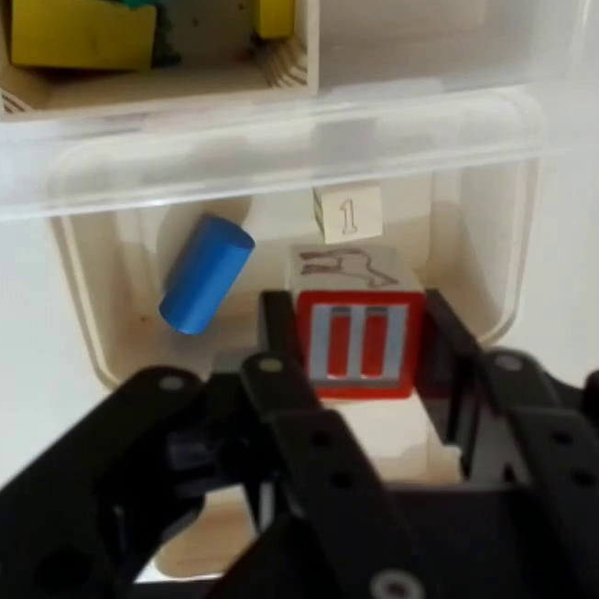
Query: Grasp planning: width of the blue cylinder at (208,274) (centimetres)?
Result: 3.8 cm
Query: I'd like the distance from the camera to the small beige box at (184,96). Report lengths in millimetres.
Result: 279 mm
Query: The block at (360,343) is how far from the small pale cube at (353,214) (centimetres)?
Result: 23.6 cm
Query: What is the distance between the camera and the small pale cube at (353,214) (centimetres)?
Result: 38.4 cm
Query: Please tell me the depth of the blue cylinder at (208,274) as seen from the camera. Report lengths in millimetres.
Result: 370 mm
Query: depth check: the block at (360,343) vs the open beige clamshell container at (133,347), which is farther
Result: the open beige clamshell container
